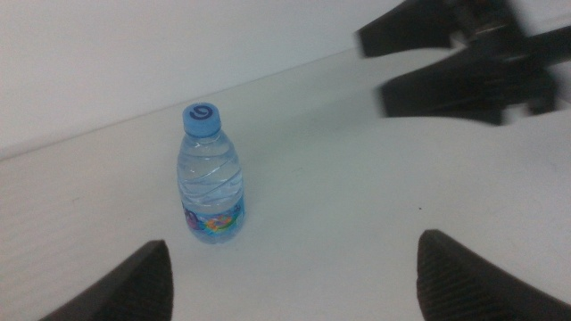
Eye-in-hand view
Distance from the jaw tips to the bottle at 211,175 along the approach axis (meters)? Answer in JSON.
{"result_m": 0.248}

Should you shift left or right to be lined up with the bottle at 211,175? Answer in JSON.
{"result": "left"}

